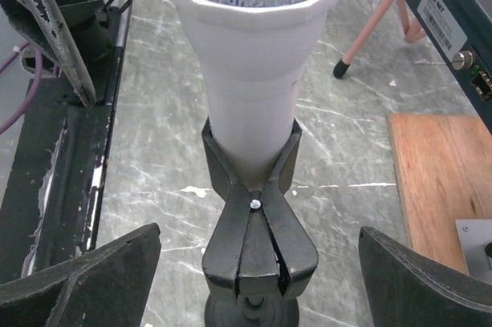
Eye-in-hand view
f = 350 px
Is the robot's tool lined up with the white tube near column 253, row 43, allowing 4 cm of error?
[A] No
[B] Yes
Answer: A
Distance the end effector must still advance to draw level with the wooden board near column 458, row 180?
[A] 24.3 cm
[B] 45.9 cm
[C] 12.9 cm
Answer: A
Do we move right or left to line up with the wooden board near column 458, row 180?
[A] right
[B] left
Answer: A
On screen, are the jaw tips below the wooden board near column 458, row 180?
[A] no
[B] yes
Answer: B
